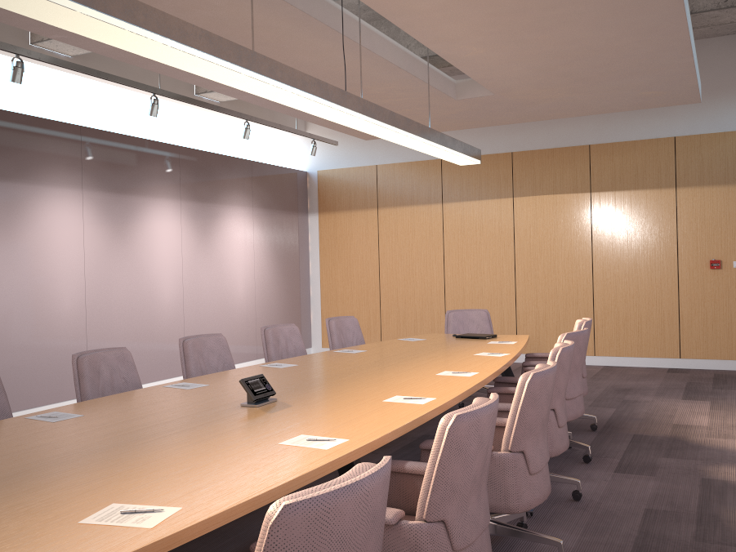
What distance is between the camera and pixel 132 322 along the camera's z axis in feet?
27.6

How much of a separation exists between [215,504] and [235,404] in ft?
5.25

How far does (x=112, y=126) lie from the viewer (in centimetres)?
863

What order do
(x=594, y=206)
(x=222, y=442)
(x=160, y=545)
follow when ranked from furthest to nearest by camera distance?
1. (x=594, y=206)
2. (x=222, y=442)
3. (x=160, y=545)

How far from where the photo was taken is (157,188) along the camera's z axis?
347 inches

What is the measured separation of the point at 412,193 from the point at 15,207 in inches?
229

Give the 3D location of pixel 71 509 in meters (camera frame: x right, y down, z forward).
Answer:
(-0.87, 0.69, 2.14)

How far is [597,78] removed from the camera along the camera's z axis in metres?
6.56

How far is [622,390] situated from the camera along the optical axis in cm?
798

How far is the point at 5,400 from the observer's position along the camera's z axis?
3957 mm

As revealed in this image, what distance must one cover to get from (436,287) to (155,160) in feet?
14.8

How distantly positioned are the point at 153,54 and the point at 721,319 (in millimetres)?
8322

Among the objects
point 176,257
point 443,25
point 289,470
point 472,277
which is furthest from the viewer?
point 472,277

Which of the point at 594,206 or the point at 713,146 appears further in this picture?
the point at 594,206

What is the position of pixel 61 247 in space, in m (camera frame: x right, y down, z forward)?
(-3.18, -0.30, 7.55)

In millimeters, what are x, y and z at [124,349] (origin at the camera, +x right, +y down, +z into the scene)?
(-1605, 487, 4793)

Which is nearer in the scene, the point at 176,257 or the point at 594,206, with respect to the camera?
the point at 176,257

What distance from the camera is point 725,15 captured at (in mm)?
6897

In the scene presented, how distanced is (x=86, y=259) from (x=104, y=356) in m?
3.52

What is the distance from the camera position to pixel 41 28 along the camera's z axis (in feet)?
15.9

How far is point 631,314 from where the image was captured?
9741mm

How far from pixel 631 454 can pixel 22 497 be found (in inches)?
172
